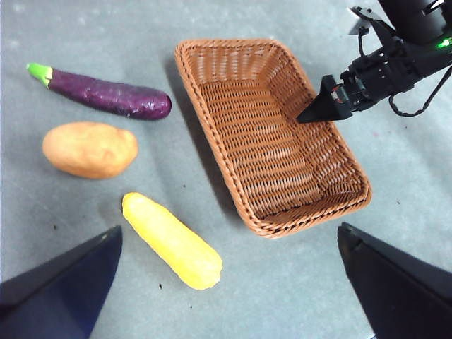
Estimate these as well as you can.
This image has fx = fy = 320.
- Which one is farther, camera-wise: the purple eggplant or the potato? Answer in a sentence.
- The purple eggplant lies farther out.
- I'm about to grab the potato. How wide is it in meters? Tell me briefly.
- Something like 0.061m.
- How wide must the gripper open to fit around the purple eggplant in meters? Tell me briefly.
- 0.036m wide.
